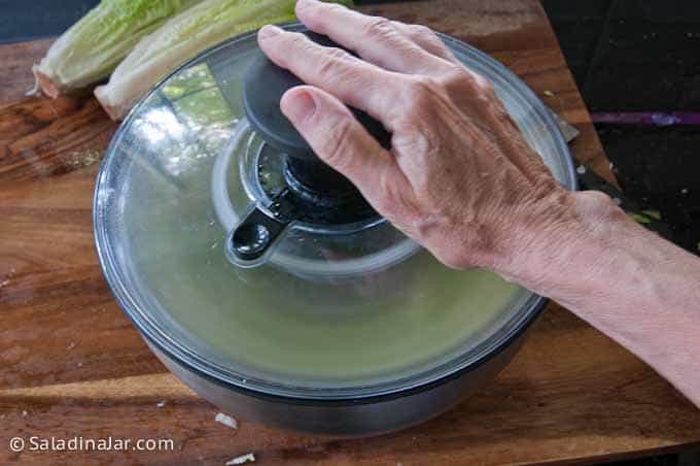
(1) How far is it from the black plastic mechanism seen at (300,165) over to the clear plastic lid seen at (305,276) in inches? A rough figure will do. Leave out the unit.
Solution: 2
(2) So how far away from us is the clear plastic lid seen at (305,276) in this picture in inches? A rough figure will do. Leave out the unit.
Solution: 23
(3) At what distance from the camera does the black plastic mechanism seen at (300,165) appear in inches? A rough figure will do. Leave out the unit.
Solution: 23
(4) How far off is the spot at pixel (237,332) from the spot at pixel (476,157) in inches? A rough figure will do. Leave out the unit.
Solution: 6
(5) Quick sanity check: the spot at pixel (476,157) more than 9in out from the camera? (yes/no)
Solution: yes
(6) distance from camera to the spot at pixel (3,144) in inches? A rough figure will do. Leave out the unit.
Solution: 31
